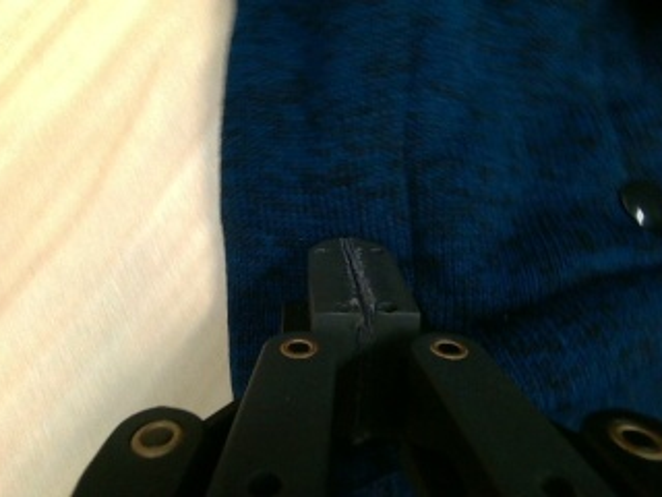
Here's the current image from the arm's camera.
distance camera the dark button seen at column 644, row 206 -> around 4.3 in
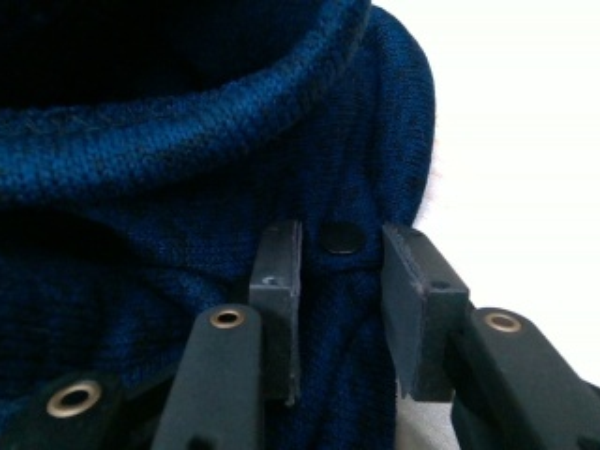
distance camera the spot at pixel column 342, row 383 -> around 3.6 in
